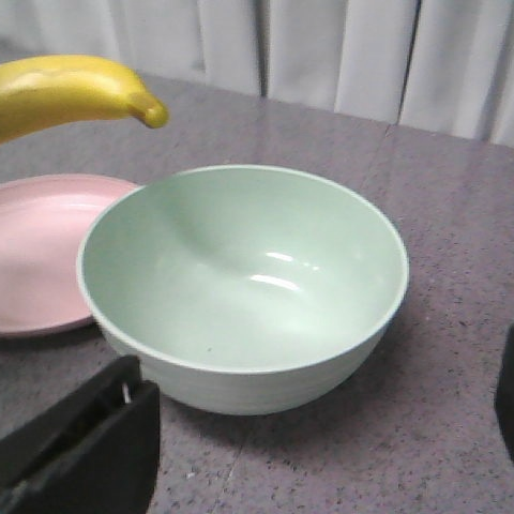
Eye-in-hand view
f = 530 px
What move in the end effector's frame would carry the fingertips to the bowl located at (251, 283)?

5.4 cm to the left, 10.2 cm down, 27.8 cm forward

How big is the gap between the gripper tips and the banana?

29.0 cm

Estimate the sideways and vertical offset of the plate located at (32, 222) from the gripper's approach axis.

25.3 cm to the left, 7.5 cm down

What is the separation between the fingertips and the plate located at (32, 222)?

43.5 cm

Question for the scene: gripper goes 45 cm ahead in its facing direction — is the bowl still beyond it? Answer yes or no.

no

